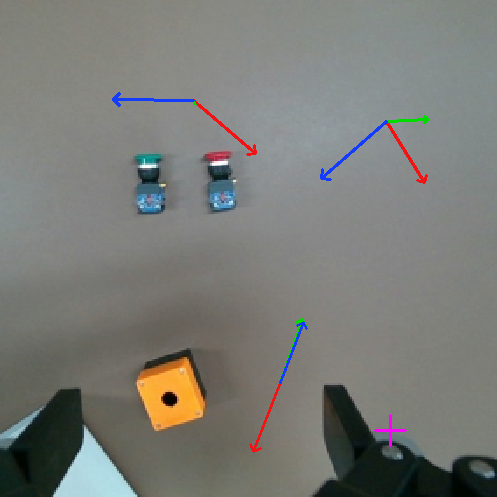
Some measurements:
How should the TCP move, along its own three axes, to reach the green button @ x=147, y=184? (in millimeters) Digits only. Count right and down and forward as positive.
-96, -94, 402

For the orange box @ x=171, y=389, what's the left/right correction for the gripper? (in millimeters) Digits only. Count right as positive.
-66

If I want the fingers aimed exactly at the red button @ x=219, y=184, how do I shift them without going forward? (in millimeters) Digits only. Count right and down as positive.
1, -94

